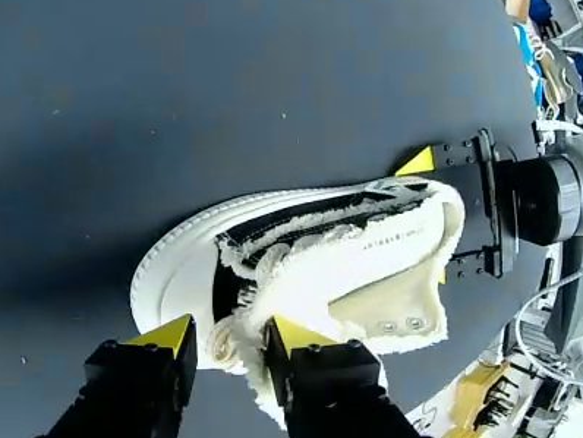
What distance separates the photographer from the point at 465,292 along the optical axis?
0.336 meters

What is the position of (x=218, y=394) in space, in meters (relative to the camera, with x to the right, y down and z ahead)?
(-0.052, 0.143, 0.216)

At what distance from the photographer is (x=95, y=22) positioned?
6.04 inches

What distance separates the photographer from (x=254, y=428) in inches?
9.18

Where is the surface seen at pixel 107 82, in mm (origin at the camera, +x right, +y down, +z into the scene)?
(-118, -91, 164)

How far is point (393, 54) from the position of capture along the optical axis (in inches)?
10.25

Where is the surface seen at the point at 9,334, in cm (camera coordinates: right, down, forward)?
(-19.9, 9.1, 14.3)

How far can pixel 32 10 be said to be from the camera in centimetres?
12.9

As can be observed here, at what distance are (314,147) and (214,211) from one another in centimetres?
9.3

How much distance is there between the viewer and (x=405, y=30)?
26.8 centimetres

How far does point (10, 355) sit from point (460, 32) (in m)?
0.591

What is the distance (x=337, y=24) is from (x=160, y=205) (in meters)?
0.213

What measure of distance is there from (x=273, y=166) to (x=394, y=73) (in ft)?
0.517

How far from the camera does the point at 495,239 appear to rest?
244 millimetres

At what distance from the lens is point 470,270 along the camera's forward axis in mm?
250

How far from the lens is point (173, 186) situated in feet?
0.622

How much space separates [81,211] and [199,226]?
81mm

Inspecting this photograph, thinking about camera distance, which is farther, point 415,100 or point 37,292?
point 415,100

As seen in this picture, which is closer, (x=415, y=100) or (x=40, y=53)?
(x=40, y=53)

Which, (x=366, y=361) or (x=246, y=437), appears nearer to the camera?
(x=366, y=361)

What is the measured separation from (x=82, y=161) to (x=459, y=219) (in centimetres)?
29.8

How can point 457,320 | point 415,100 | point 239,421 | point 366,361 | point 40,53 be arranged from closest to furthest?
point 366,361 < point 40,53 < point 239,421 < point 415,100 < point 457,320

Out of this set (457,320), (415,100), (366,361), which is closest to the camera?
(366,361)
